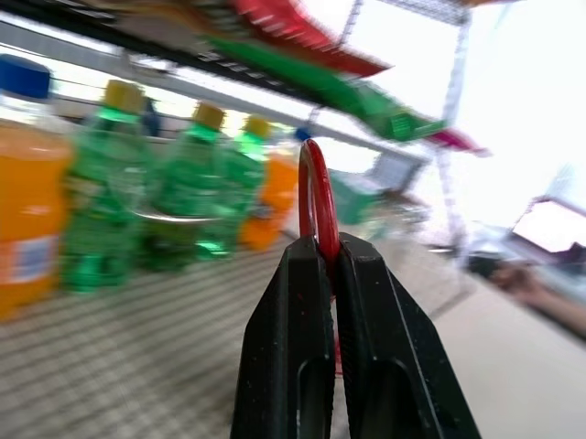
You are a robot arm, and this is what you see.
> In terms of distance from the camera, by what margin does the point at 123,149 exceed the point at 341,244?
6.1 in
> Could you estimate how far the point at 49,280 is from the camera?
9.9 in
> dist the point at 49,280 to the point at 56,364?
2.4 in
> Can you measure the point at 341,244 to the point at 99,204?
8.4 in
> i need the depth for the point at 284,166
16.7 in
